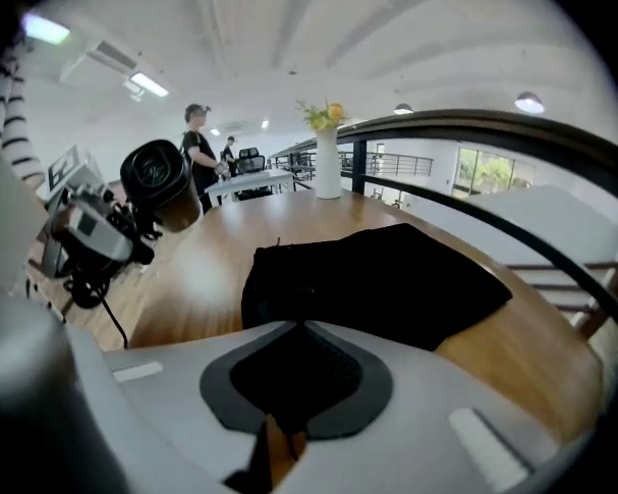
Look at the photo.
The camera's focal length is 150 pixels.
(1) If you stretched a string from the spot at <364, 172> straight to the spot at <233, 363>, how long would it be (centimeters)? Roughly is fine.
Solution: 79 centimeters
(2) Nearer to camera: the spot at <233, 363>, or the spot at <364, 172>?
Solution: the spot at <233, 363>
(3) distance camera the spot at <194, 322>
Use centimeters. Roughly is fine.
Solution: 15 centimeters
